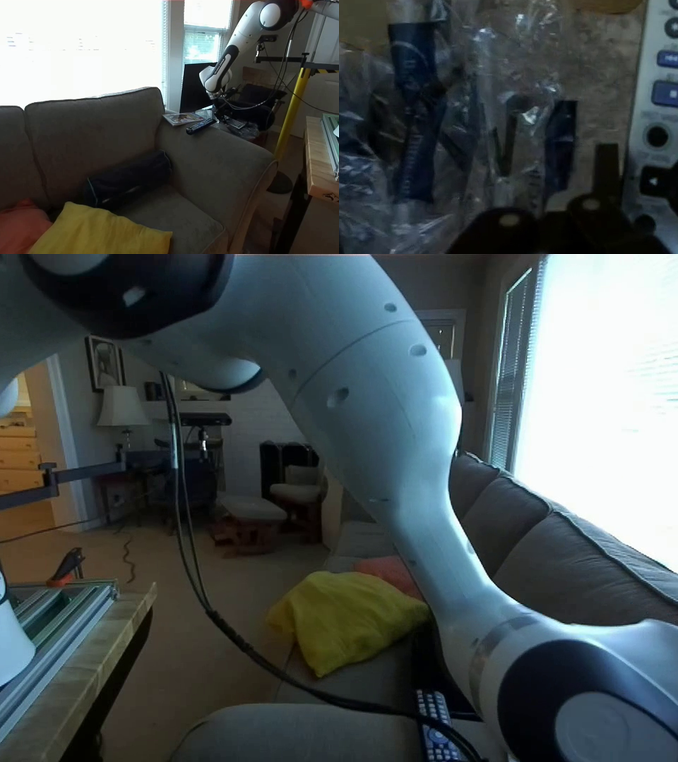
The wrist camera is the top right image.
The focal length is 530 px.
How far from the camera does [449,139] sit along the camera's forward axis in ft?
1.164

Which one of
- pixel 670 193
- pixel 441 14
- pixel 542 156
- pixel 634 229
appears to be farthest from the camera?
pixel 441 14

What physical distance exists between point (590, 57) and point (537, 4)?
0.051 meters

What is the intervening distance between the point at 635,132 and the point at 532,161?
146 millimetres

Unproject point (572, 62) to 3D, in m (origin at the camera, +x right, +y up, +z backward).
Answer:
(0.039, 0.040, -0.320)

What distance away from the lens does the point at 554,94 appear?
319 mm

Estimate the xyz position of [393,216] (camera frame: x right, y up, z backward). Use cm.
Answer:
(-7.1, -5.6, -35.6)

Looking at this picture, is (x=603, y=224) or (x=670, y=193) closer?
(x=603, y=224)

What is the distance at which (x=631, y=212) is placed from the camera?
0.518ft

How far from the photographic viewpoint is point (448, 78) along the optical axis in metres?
0.349

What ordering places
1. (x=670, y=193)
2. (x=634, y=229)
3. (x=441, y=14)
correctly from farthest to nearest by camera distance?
(x=441, y=14), (x=670, y=193), (x=634, y=229)

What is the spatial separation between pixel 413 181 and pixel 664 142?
228 millimetres

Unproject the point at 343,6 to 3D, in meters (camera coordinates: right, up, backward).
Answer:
(-0.390, 0.292, -1.356)

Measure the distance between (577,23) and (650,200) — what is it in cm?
18.9

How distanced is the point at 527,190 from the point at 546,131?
0.121 feet

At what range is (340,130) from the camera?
14.27 inches

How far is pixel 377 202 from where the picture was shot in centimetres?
35.8

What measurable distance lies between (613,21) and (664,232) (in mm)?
186

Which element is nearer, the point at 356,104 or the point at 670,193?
the point at 670,193

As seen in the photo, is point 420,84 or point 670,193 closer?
point 670,193

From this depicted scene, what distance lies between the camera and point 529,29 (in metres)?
0.337

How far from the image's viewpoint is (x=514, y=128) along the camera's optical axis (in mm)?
312

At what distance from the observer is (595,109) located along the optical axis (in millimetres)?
306
